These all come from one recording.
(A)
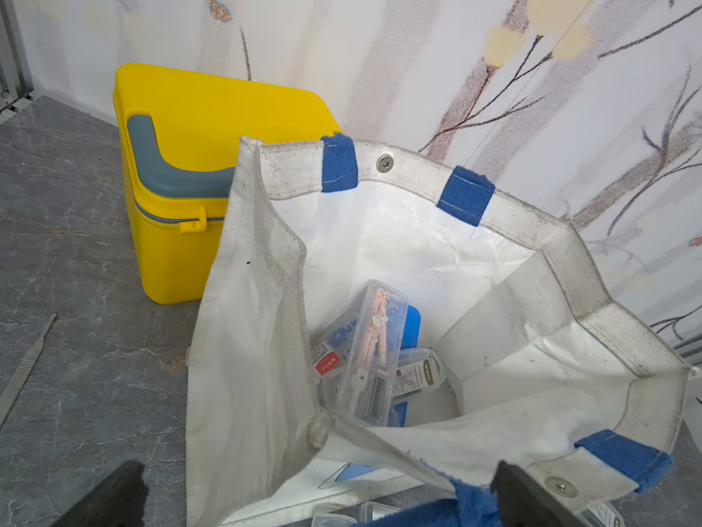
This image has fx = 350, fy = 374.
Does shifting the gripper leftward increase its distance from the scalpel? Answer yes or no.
no
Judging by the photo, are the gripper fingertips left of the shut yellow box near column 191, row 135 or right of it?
right
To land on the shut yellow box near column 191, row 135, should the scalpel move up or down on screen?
up
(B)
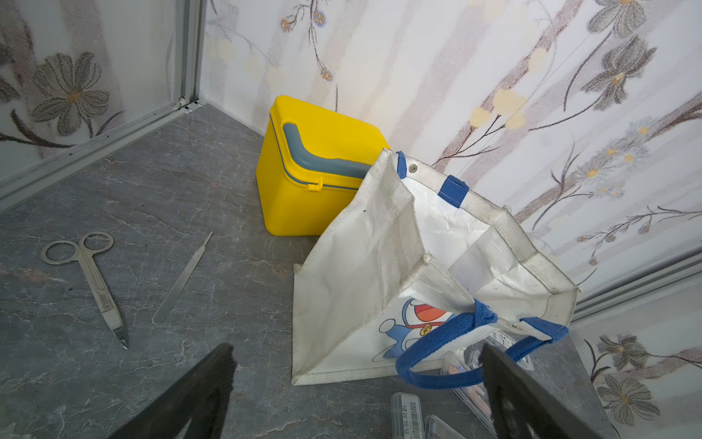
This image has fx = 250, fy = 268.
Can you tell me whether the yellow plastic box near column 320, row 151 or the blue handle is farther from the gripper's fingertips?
the yellow plastic box
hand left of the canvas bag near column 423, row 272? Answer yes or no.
yes
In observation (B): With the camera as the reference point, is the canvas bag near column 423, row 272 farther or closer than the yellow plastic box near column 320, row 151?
closer
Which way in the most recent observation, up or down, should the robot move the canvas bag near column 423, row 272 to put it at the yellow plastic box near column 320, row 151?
up
